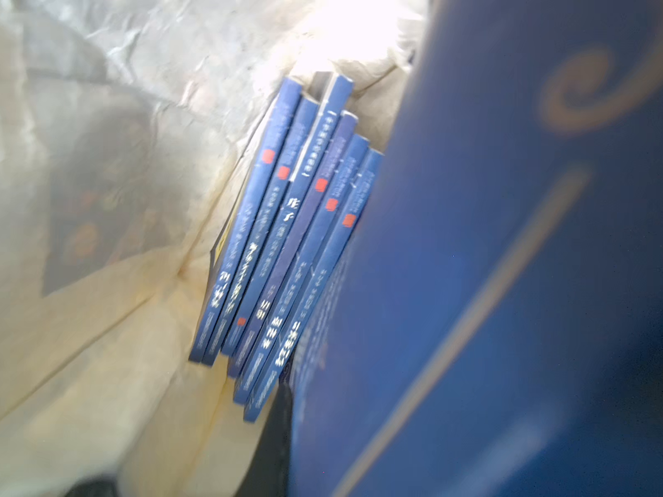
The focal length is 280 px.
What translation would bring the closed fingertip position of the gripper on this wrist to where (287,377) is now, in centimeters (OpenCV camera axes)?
(-2.2, 3.1, 8.8)

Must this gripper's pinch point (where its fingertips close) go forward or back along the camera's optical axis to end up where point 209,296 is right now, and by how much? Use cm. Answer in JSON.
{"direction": "forward", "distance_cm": 7.9}

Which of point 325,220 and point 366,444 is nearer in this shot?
point 366,444

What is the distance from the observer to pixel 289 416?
0.078 m

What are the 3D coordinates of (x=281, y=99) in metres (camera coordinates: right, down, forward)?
(-0.026, -0.071, 0.139)

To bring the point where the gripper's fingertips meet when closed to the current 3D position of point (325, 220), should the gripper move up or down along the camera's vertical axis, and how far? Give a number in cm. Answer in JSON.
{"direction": "up", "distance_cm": 6.4}

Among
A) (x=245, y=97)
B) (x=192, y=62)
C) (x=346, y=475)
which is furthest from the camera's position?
(x=245, y=97)

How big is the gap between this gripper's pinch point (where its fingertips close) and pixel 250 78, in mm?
174

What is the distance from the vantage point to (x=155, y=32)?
133mm

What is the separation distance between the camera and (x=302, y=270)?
0.172m

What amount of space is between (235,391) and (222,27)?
0.218 metres

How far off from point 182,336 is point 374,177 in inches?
7.08

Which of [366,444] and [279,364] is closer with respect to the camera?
[366,444]

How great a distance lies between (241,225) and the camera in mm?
158

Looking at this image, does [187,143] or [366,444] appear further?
[187,143]

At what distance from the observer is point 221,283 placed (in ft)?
0.553

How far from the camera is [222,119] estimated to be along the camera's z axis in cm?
18.3

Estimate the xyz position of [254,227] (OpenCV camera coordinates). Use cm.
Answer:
(-4.6, -1.2, 15.9)

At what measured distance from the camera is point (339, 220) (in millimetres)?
163

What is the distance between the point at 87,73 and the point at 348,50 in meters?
0.137

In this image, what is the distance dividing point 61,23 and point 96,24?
14 millimetres

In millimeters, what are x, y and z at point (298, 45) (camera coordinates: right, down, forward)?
(-20, -115, 165)

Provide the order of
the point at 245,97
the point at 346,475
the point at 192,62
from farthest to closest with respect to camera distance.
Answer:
the point at 245,97
the point at 192,62
the point at 346,475

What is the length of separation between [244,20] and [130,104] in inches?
3.07

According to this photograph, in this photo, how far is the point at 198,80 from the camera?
160 mm

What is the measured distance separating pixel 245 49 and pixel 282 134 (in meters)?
0.064

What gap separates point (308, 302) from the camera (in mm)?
176
